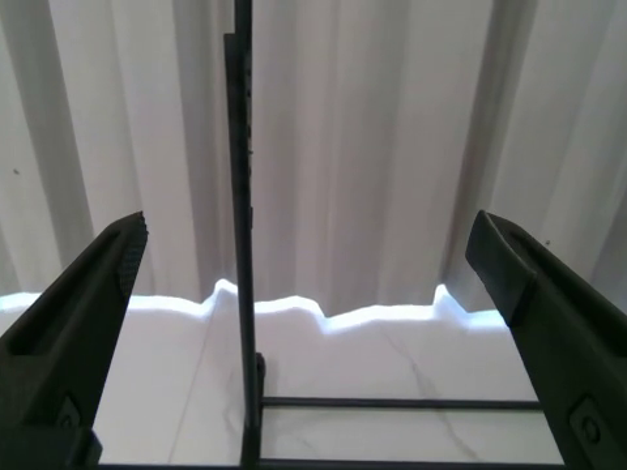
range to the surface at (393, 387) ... 98.3 centimeters
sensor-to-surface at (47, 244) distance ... 110.1 centimeters
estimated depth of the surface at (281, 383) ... 96.6 centimeters
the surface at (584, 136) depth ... 95.6 centimeters
